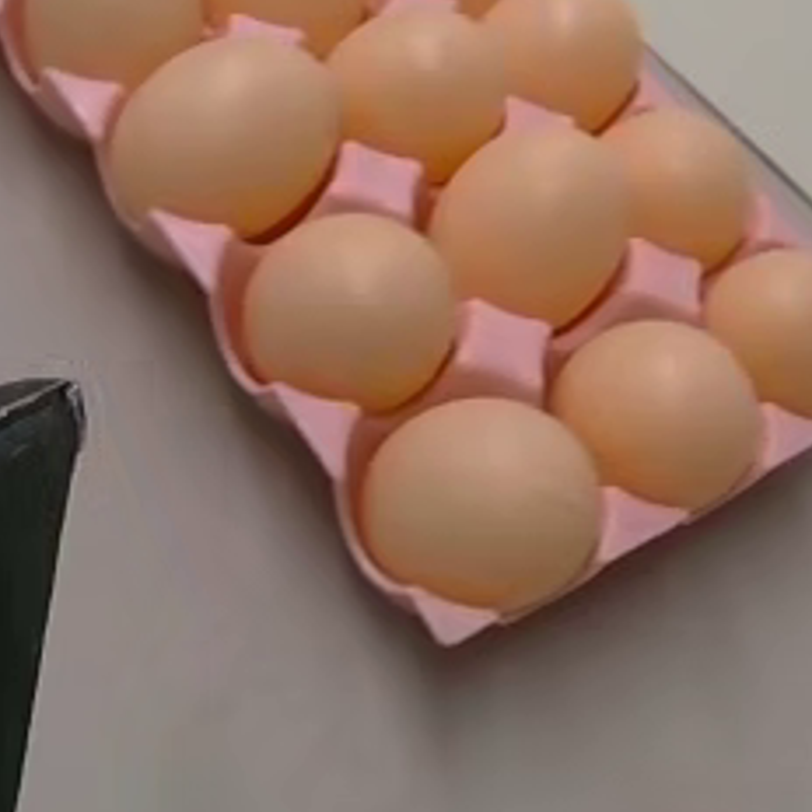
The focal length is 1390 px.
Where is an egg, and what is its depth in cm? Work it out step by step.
Pixel: (477, 509)
Endpoints: (368, 462), (597, 539)
Apparent span = √((597 - 368)² + (539 - 462)²) = 242 px
Physical span ≈ 4.2 cm
Distance = focal length × physical span / apparent span = 1390 × 4.2 / 242 = 24.1 cm
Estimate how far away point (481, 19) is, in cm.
34.5
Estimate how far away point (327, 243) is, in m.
0.262
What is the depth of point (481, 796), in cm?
24.0
